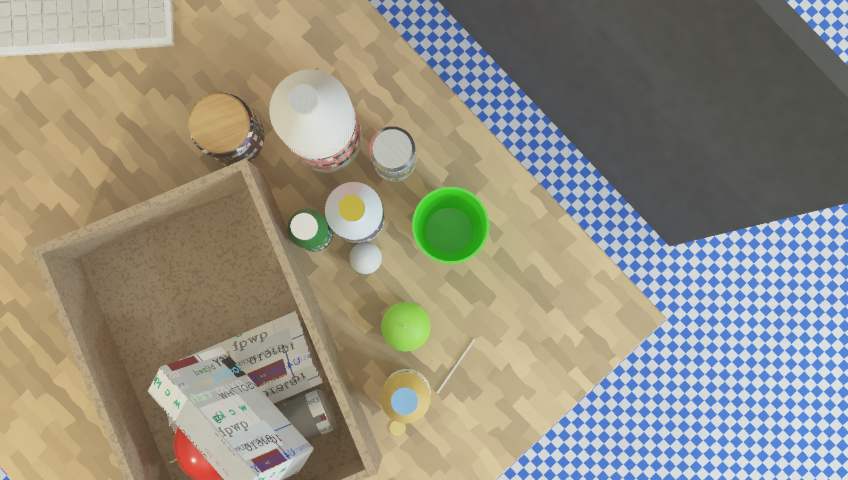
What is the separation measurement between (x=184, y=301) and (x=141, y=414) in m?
0.147

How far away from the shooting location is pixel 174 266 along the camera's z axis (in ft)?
5.396

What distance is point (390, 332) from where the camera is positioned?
62.71 inches

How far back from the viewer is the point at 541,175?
2.448 meters

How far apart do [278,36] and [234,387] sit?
17.77 inches

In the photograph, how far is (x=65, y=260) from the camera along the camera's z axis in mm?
1569

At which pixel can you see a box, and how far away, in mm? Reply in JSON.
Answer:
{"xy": [229, 418], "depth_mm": 1463}

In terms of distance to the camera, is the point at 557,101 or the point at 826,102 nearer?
the point at 826,102

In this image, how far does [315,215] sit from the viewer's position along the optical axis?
5.036 ft

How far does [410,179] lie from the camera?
165.2 centimetres

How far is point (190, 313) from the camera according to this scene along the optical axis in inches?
64.64

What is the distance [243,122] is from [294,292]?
0.210m

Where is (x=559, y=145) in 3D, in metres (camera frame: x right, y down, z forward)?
(0.250, -0.175, 2.450)

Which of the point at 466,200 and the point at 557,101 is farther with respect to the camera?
the point at 557,101

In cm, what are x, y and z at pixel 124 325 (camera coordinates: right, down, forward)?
(-37.1, 10.6, 164.1)

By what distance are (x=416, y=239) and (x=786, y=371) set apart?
114.3 cm

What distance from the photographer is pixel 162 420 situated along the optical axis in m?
1.635

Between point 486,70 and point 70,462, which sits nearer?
point 70,462
